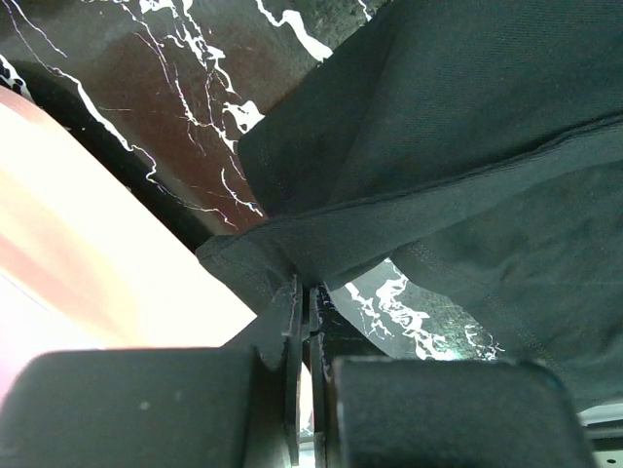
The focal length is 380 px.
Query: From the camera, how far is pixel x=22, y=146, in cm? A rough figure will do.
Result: 24cm
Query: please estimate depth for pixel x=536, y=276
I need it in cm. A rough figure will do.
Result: 23cm
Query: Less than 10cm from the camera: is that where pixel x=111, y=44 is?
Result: No
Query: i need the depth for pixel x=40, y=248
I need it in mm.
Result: 298mm
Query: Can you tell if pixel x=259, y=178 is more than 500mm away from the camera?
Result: No
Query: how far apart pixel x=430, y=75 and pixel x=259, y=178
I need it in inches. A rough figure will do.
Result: 5in
